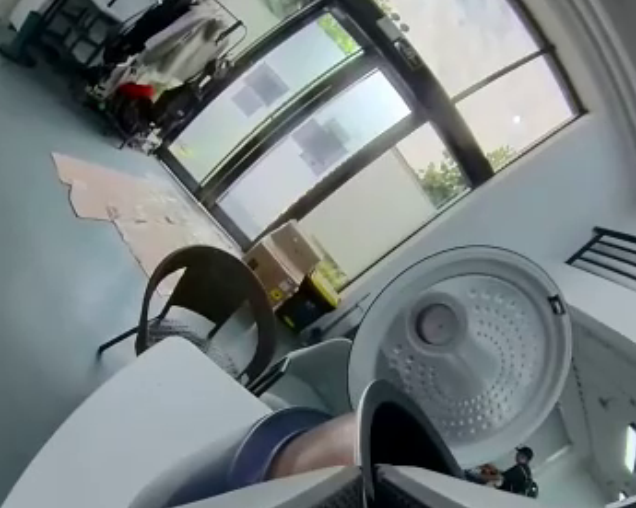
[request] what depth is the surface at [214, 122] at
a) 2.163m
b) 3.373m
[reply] b)
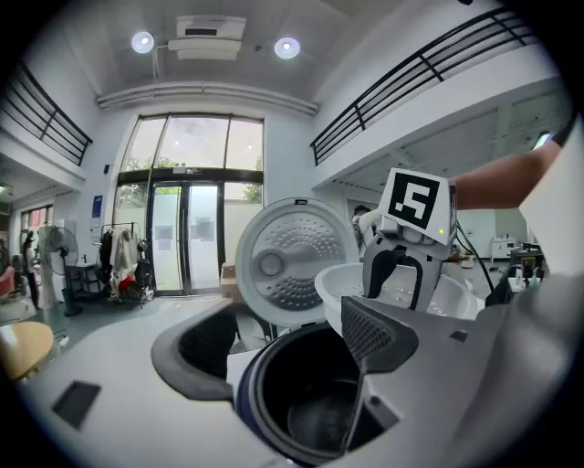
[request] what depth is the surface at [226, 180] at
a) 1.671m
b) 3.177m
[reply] b)
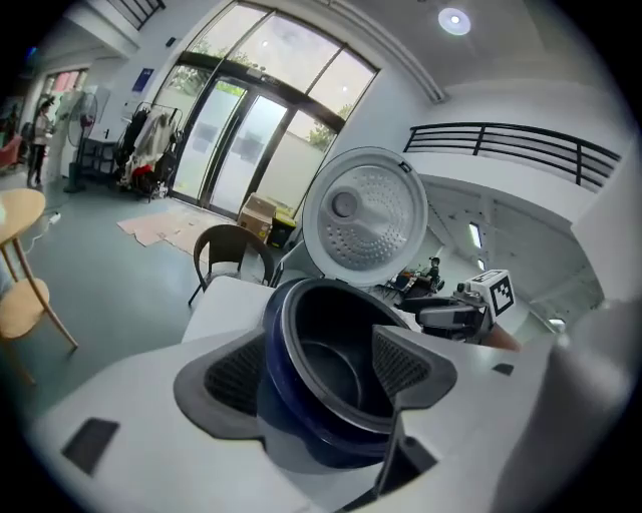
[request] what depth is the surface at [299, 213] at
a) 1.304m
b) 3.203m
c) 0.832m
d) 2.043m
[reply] b)
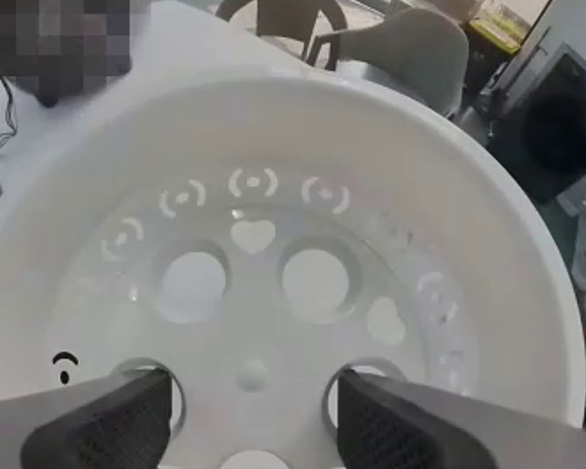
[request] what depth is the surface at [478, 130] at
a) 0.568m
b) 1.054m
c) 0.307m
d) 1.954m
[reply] d)
